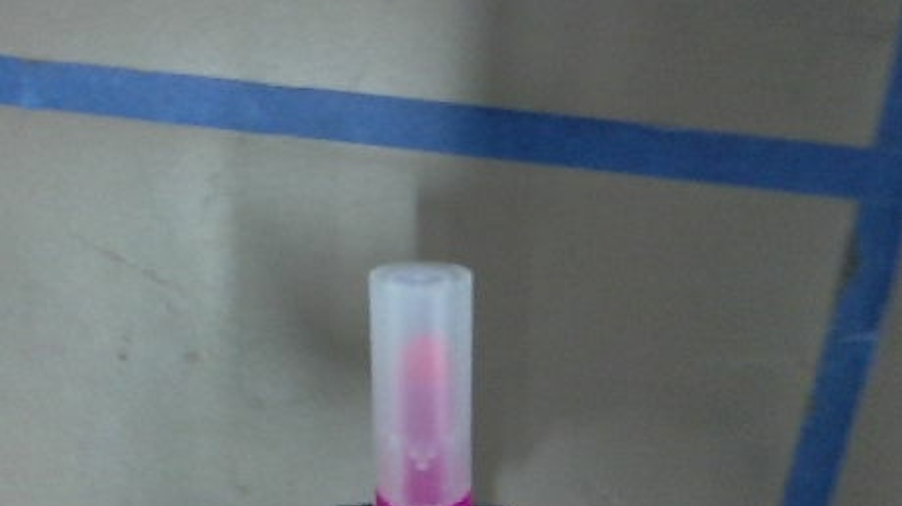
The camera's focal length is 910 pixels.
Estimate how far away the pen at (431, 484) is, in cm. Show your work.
True span ≈ 1.4 cm
Edge pixels: (377, 484), (469, 484)
Apparent span = 469 - 377 = 92 px
Depth = focal length × true span / apparent span = 910 × 1.4 / 92 = 13.8 cm
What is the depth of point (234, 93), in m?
0.180
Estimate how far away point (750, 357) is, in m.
0.183
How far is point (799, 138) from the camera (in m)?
0.173
